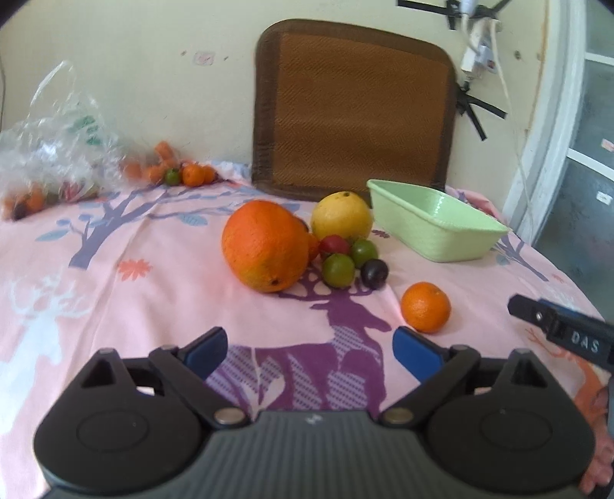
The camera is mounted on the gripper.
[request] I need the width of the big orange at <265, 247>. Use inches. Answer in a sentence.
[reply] The physical width of the big orange at <265, 247> comes out to 2.7 inches.
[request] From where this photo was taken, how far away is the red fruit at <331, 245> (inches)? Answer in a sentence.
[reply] The estimated depth of the red fruit at <331, 245> from the camera is 10.1 inches.
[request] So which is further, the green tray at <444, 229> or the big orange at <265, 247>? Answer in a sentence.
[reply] From the camera's viewpoint, the farther of the green tray at <444, 229> and the big orange at <265, 247> is the green tray.
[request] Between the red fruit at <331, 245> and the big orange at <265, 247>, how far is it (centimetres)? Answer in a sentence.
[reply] The distance separating the big orange at <265, 247> and the red fruit at <331, 245> is roughly 8.3 centimetres.
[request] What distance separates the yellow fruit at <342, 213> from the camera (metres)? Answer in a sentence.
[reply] The distance from the camera to the yellow fruit at <342, 213> is 0.276 metres.
